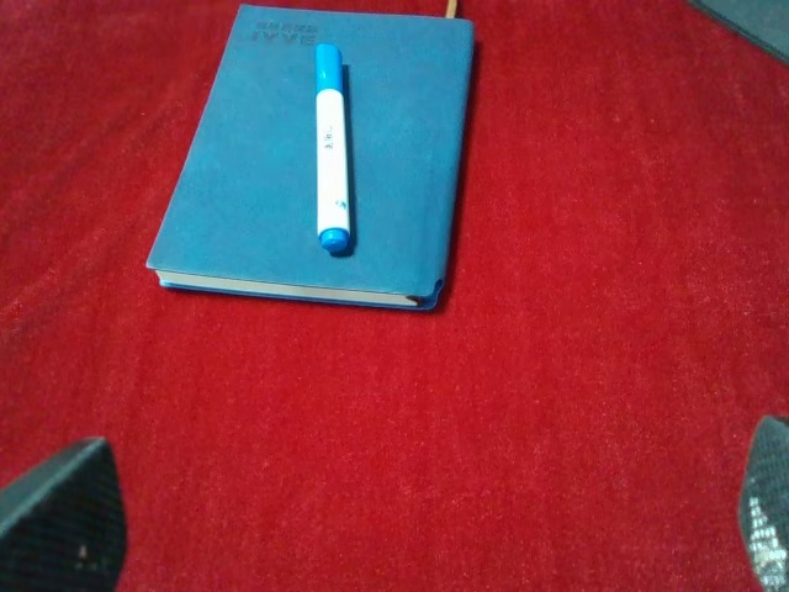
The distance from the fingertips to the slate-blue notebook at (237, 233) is 11 inches.
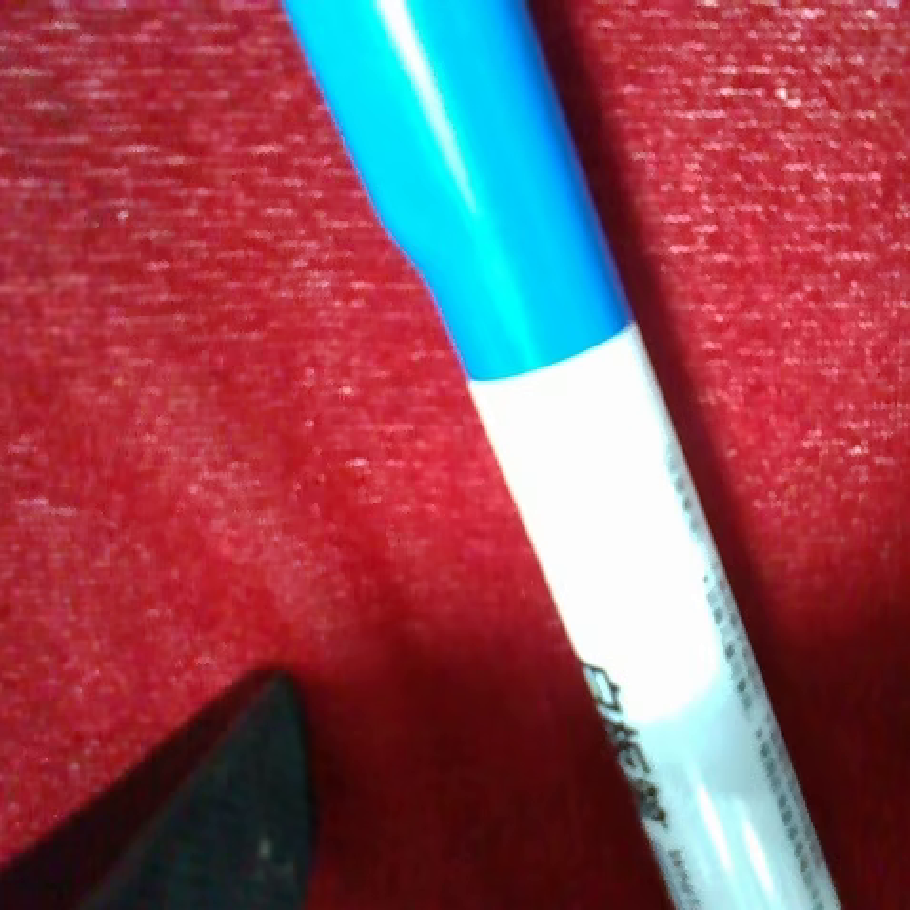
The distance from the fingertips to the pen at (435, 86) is 3 inches.
